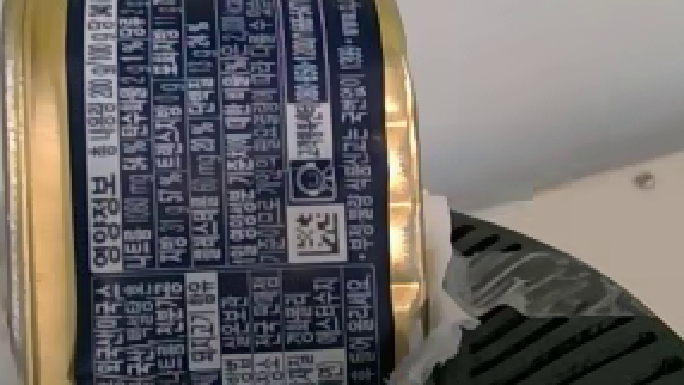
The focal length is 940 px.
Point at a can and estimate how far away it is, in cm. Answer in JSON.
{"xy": [216, 257], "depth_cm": 10.2}
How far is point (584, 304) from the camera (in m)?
0.105
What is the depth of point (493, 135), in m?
0.665
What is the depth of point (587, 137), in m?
0.697
